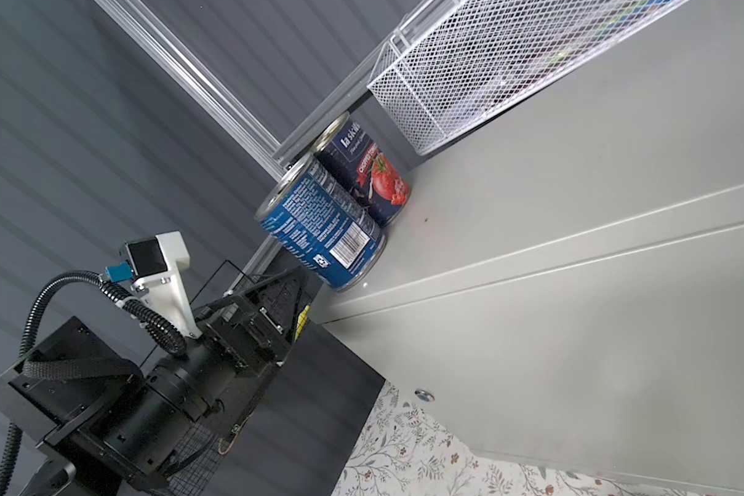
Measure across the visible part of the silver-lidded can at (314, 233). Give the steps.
Physical size ≈ 7.7 cm
Edge pixels: (294, 254), (351, 198)
Size in pixels = √((351 − 294)² + (254 − 198)²) = 80 px
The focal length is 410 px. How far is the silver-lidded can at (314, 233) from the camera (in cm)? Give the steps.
Depth = focal length × physical size ÷ size in pixels = 410 × 7.7 ÷ 80 = 39.5 cm
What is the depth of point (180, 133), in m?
0.792
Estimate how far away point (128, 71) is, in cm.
74.9
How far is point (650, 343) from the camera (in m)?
0.279
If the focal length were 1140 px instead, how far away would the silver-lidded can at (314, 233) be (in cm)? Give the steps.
Depth = focal length × physical size ÷ size in pixels = 1140 × 7.7 ÷ 80 = 109.7 cm
